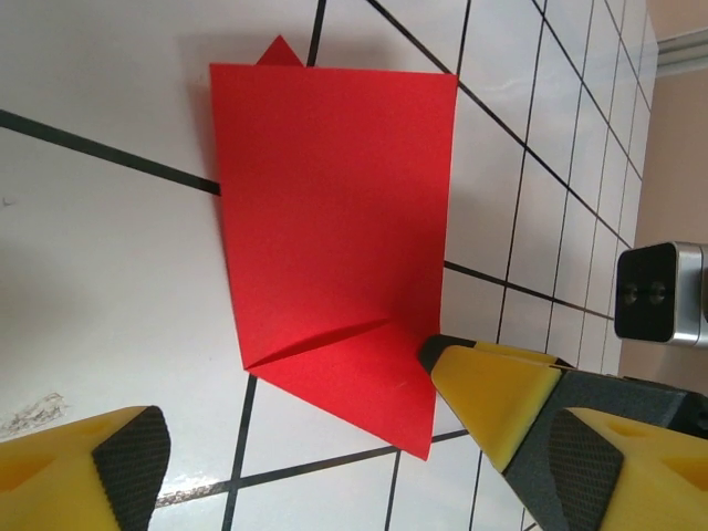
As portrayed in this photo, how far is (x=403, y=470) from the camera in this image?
0.763 feet

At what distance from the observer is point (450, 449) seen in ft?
0.880

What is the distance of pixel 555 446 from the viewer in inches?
3.59

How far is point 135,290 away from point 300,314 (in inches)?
2.34

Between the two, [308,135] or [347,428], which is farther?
[347,428]

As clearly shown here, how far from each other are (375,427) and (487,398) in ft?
0.261

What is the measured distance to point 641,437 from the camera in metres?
0.075

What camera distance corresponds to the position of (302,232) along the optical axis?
15.8cm

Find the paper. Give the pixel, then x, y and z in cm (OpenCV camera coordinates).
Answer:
(333,221), at (-0.7, -1.7, 16.4)

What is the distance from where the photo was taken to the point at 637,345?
62.8 centimetres

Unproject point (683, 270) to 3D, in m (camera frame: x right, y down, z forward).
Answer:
(0.130, 0.001, 0.170)

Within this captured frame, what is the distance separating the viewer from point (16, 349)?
4.19 inches

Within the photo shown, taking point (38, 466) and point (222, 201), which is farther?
point (222, 201)

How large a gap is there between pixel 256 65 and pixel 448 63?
13.6 centimetres

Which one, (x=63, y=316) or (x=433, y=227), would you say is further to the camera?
(x=433, y=227)

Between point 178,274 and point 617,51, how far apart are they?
1.756 feet

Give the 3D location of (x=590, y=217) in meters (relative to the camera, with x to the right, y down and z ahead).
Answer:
(0.241, -0.051, 0.440)

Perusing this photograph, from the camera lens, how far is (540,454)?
0.127 meters
